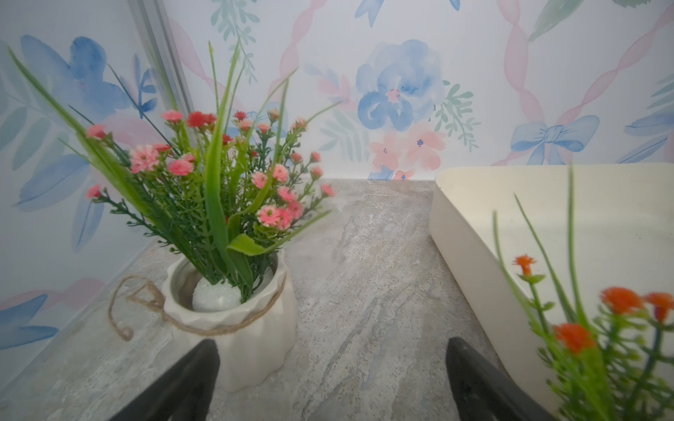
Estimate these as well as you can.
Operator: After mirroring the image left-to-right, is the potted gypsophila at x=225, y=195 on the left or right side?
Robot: Right
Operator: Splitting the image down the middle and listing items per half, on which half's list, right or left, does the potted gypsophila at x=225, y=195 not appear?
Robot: Right
